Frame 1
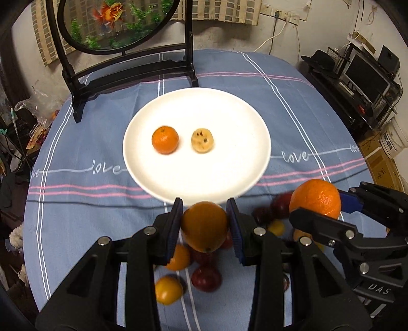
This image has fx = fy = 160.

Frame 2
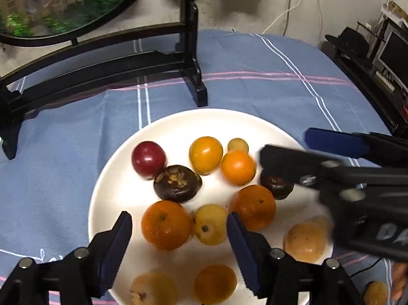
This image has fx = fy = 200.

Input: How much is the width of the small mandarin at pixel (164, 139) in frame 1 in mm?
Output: About 44 mm.
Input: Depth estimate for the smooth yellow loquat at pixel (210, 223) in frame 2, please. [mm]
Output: Somewhere near 163 mm.
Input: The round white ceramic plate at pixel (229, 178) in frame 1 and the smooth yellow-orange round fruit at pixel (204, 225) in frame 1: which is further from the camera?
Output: That would be the round white ceramic plate.
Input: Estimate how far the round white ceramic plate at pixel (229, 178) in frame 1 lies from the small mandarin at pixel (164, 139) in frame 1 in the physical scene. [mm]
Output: 118 mm or so.
